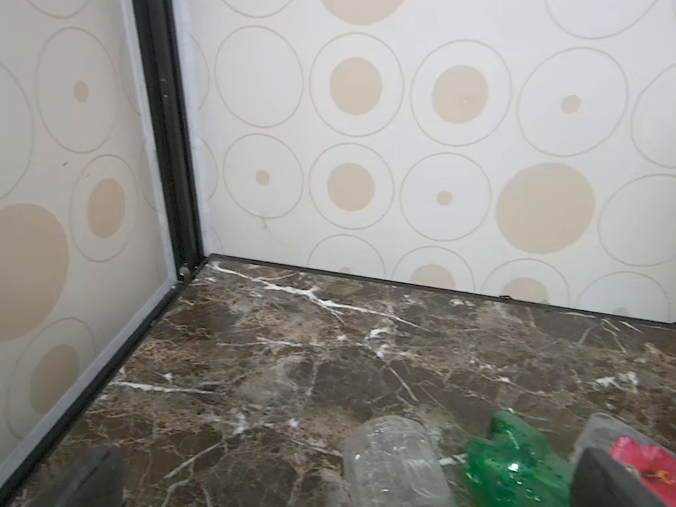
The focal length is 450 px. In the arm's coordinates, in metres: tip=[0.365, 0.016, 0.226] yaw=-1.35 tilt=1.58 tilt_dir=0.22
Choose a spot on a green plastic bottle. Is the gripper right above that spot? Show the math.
Green plastic bottle: pixel (519, 475)
Going straight down, the gripper lands: below the image
Offset right in the image ≈ 0.118 m
Offset up in the image ≈ 0.124 m
Image right, in the arm's axes = (cos(yaw), sin(yaw)) = (cos(-1.35), sin(-1.35)) = (0.219, -0.976)
Image up, in the arm's axes = (-sin(yaw), cos(yaw)) = (0.976, 0.219)
Move = offset right · image right + offset up · image up = 0.118 · (0.219, -0.976) + 0.124 · (0.976, 0.219) = (0.147, -0.088) m
Goal = tip + move = (0.365, 0.016) + (0.147, -0.088) = (0.512, -0.072) m
Length of the move = √(0.147² + (-0.088)²) = 0.171 m
Lined up (within 0.02 m)? 0.171 ≥ 0.02, so no
